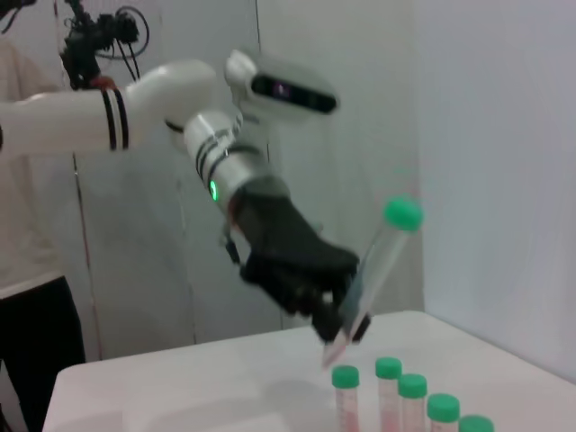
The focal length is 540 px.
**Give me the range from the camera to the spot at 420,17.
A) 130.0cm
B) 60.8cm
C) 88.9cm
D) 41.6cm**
C

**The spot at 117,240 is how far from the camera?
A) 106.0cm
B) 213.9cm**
B

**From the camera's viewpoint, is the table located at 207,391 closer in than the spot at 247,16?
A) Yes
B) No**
A

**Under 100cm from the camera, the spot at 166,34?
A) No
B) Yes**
A

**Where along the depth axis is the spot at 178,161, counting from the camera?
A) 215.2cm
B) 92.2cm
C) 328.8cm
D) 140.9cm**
A

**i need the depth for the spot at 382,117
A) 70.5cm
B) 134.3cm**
B

